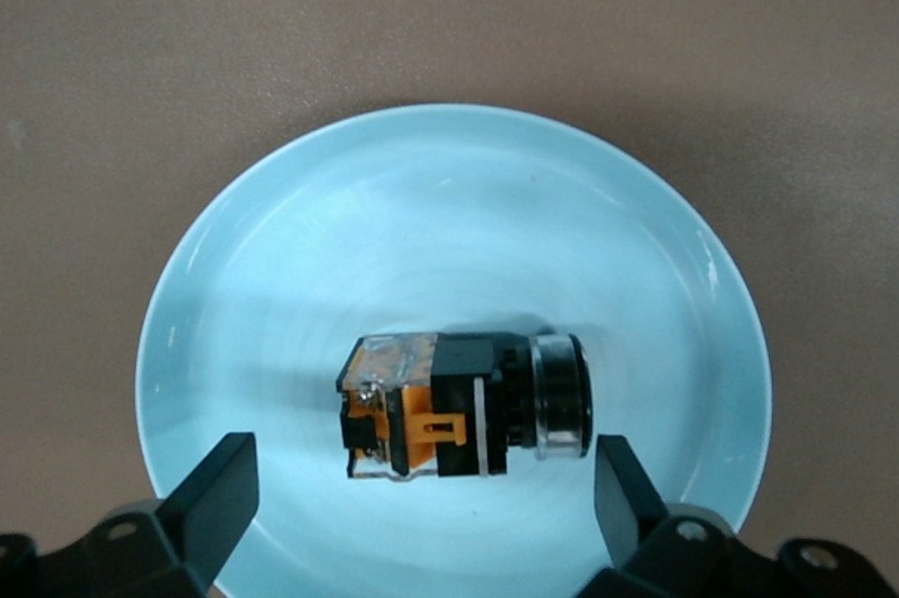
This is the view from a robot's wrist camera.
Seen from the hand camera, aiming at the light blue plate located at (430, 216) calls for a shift up.
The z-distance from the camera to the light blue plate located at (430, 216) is 6.6 inches.
